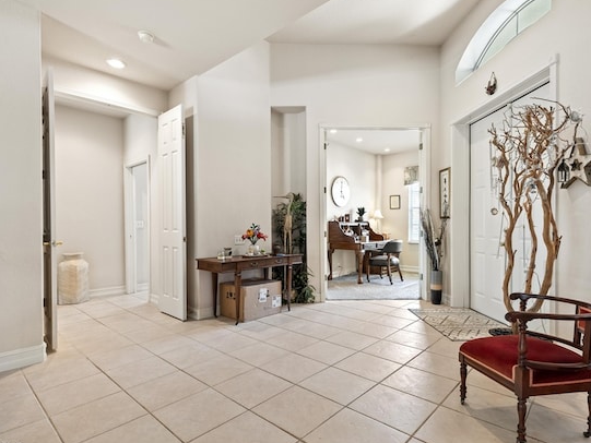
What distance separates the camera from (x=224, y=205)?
14.3 ft

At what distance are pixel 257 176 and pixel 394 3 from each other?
265cm

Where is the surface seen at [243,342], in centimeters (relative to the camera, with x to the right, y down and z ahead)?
(-51, 117, 330)

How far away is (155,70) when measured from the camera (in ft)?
13.0

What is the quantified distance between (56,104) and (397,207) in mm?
7051

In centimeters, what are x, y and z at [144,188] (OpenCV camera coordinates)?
(-261, -57, 595)

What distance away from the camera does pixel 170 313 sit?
4.24 meters

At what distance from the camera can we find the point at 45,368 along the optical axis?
271cm

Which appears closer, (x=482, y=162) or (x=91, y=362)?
(x=91, y=362)

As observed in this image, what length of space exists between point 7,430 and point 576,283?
3991 millimetres

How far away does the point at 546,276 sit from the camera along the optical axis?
286cm

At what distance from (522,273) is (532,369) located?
2233 mm

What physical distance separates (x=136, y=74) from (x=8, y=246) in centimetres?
241

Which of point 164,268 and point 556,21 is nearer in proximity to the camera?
point 556,21

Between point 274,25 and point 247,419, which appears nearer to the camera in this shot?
point 247,419

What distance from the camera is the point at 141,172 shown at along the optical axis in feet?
19.2

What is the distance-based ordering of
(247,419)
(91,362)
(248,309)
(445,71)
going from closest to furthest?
(247,419) < (91,362) < (248,309) < (445,71)

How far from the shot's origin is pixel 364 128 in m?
4.98

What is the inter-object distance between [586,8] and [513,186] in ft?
4.73

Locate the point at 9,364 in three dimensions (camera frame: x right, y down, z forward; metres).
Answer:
(-2.25, 1.13, 2.68)

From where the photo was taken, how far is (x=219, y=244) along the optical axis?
170 inches

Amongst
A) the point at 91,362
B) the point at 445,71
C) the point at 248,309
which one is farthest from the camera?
the point at 445,71

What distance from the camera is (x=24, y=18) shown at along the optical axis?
9.22 ft
